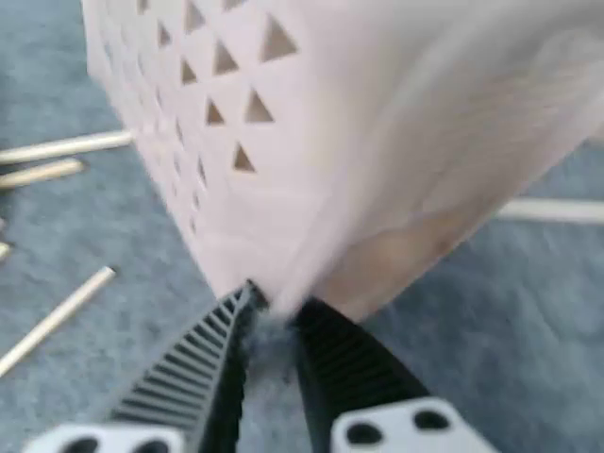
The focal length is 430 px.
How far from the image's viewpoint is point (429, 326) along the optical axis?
0.181 metres

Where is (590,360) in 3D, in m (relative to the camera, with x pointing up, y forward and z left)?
(-0.058, 0.181, -0.125)

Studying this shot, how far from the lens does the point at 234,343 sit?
10.3 centimetres

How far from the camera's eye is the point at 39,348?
18.6 centimetres

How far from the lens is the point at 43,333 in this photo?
0.187 metres

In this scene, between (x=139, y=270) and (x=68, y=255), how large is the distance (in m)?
0.033

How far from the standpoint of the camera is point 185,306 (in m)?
0.190

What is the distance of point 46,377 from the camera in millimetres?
184

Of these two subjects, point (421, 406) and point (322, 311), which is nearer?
point (421, 406)

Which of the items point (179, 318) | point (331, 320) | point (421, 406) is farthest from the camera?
point (179, 318)

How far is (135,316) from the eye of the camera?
189 mm

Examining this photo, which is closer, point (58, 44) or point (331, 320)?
point (331, 320)

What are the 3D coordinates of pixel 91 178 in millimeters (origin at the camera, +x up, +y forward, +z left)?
(21, 202, 95)

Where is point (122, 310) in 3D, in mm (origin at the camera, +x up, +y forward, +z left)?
(-38, 190, 75)

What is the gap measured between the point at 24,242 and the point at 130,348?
0.228 ft

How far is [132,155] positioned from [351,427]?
0.564 ft

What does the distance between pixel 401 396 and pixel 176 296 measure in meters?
0.131

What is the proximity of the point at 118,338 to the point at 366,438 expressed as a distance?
5.74 inches

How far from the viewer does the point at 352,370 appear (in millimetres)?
90

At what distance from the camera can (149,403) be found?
8.1cm

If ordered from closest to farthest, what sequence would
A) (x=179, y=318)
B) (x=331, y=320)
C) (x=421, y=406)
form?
(x=421, y=406)
(x=331, y=320)
(x=179, y=318)

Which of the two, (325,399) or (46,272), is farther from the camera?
(46,272)

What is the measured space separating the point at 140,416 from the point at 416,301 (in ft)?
0.434
